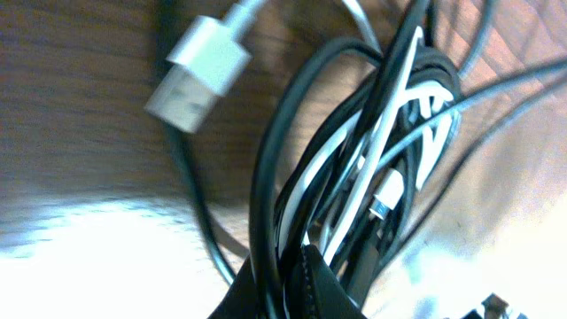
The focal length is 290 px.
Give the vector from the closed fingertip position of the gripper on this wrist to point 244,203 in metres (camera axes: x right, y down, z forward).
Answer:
(-0.014, -0.017, 0.013)

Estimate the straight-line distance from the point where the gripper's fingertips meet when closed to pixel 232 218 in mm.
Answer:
26

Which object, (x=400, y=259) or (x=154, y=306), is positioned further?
(x=400, y=259)

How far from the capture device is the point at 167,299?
10.8 cm

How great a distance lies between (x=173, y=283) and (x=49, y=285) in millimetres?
37

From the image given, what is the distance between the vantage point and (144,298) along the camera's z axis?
101mm

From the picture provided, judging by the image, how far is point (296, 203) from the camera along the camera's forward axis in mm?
89

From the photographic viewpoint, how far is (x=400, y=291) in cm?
27.1

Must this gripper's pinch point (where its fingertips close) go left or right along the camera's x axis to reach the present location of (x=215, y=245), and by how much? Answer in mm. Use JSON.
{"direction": "left", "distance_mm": 25}

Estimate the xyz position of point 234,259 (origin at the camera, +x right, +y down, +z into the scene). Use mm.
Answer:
(-21, 41, 119)

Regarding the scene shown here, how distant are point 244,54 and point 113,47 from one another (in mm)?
32

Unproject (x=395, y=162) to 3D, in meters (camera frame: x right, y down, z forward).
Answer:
(0.050, 0.001, 0.132)

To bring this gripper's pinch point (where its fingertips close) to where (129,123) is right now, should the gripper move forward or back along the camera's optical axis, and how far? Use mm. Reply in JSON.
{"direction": "back", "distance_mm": 22}

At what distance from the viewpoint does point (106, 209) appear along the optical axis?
3.13 inches

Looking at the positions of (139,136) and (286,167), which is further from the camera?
(286,167)

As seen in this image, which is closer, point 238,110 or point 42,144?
point 42,144

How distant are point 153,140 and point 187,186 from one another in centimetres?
1.9

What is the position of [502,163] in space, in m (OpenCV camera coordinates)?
(0.210, 0.004, 0.276)

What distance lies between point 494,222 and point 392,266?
24.8cm

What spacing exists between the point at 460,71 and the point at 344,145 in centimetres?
10.4

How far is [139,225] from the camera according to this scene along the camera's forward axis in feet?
0.287

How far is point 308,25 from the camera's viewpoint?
0.291 feet

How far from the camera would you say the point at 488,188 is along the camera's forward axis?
0.941 feet

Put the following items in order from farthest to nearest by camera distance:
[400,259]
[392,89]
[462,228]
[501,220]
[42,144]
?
[501,220], [462,228], [400,259], [392,89], [42,144]

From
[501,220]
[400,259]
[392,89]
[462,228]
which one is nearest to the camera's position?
[392,89]

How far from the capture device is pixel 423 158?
0.138 meters

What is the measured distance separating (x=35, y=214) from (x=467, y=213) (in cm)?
32.6
